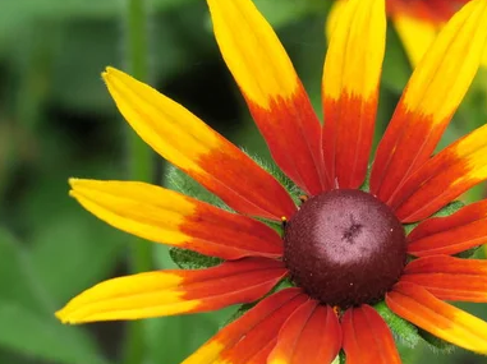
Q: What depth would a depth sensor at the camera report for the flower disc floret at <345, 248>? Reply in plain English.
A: From the viewpoint of this photo, the flower disc floret at <345, 248> is 0.251 meters away.
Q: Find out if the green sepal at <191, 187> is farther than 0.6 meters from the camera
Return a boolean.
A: false
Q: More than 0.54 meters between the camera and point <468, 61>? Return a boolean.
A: false
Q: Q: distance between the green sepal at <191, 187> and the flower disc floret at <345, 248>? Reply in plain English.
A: The straight-line distance between the green sepal at <191, 187> and the flower disc floret at <345, 248> is 0.025 meters.
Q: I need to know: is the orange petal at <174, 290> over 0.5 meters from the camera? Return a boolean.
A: false
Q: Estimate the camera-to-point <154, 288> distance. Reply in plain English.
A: Point <154, 288> has a depth from the camera of 0.237 meters.
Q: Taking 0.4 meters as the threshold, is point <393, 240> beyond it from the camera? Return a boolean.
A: false
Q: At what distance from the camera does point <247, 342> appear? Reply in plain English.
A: The estimated depth of point <247, 342> from the camera is 0.240 meters.
